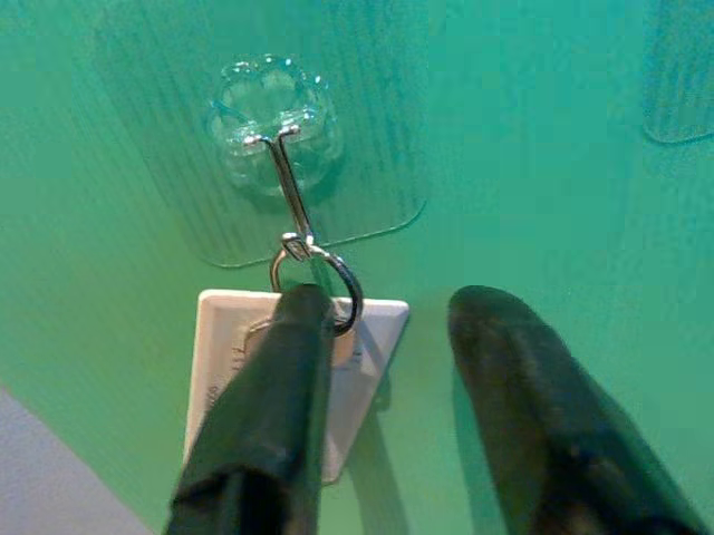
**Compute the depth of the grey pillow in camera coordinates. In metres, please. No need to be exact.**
not in this picture

**I'm trying to tell which is farther from the camera, the white tag or the spot at pixel x=190, y=159.**
the white tag

**Is the spot at pixel x=39, y=120 nearer than 0.052 metres to the camera or not?**
no

**Which is at a greater distance from the camera, the spot at pixel x=605, y=187 or the spot at pixel x=289, y=50?**
the spot at pixel x=605, y=187

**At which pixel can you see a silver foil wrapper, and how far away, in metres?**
silver foil wrapper not visible

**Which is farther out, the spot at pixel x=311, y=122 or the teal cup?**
no teal cup in view

